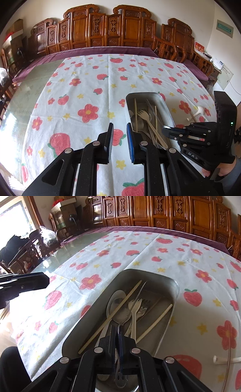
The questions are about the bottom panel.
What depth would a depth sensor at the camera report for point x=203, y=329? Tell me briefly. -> 15.6 centimeters, roughly.
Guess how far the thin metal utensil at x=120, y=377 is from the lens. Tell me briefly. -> It's roughly 12.6 centimeters from the lens.
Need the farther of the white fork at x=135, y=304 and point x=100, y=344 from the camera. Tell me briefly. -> It would be the white fork at x=135, y=304.
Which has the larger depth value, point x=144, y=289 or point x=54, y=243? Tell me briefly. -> I'd go with point x=54, y=243.
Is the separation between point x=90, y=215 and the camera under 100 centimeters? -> no
